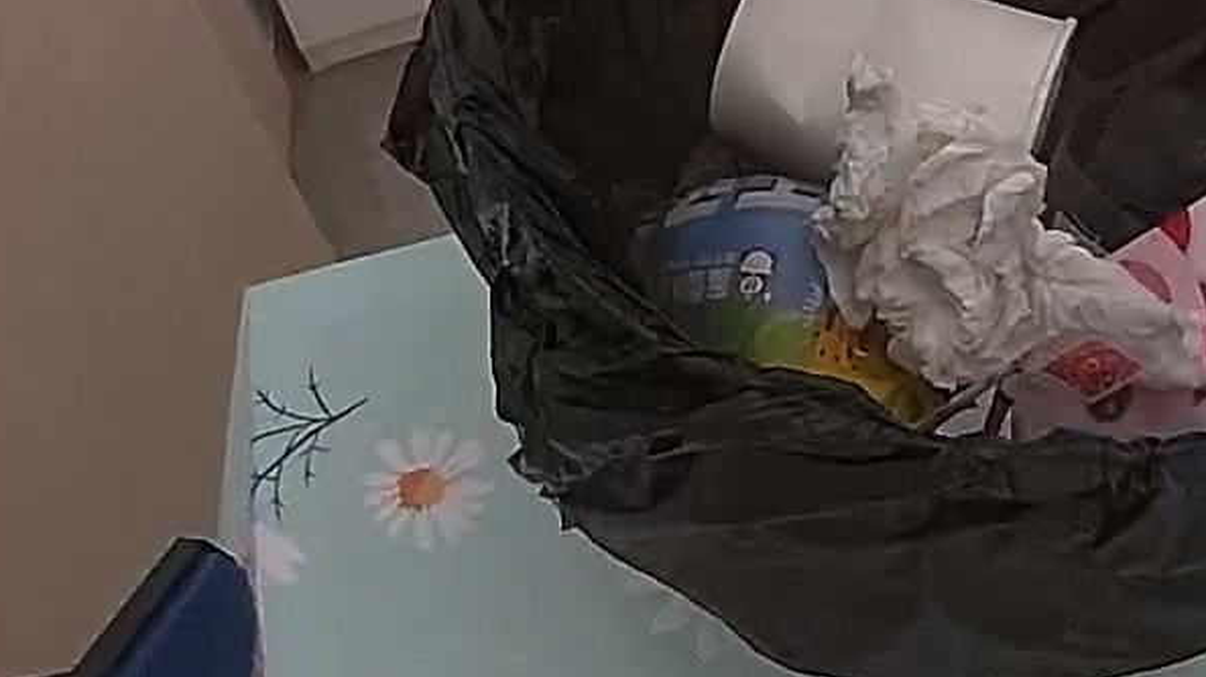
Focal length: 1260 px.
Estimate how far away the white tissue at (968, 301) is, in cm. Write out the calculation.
Actual size: about 5.0 cm
Edges: (917, 370), (1044, 201)
Apparent size = sqrt((1044 - 917)^2 + (370 - 201)^2) = 211 px
Distance = focal length * actual size / apparent size = 1260 * 5.0 / 211 = 29.9 cm
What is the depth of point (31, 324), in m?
0.623
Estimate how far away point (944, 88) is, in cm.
32.0
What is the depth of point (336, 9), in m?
1.503
